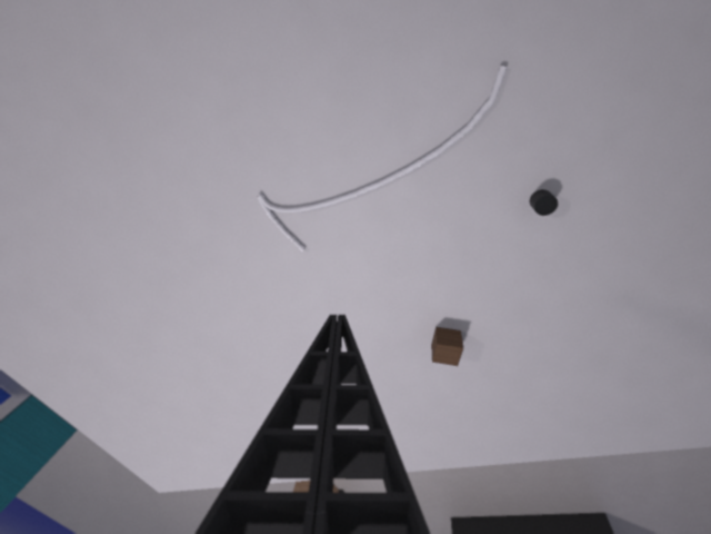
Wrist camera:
### Guess how far the point at x=413, y=205 is from the lens.
A: 187.9 centimetres
B: 111.9 centimetres
C: 39.6 centimetres
D: 66.6 centimetres
C

### Camera-wise, the cap at pixel x=543, y=203 or the point at x=353, y=320, which is closer?
A: the point at x=353, y=320
B: the cap at pixel x=543, y=203
B

### Roughly how far is the cap at pixel x=543, y=203 from the point at x=148, y=37 in the actual scene?
A: 152.6 centimetres
B: 83.4 centimetres
C: 45.6 centimetres
C

### Depth estimate for the block at pixel x=447, y=346, please.
A: 82.4 centimetres
B: 45.4 centimetres
C: 149.5 centimetres
D: 271.3 centimetres
B

### What depth does the camera see the point at x=559, y=90 at?
A: 59.1 centimetres
B: 31.5 centimetres
C: 110.7 centimetres
D: 16.8 centimetres
B

